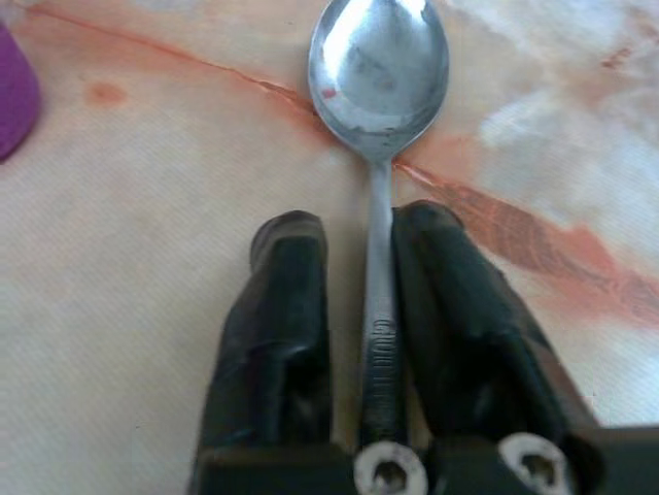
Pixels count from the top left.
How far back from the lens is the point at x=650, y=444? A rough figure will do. 0.07 metres
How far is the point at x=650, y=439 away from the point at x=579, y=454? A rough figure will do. 0.01 metres
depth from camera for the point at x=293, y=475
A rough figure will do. 0.07 metres
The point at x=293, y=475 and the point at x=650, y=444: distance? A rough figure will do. 0.06 metres
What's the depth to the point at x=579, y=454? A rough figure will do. 0.08 metres
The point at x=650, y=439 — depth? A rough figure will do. 0.07 metres
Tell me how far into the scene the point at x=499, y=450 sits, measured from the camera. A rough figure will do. 0.07 metres
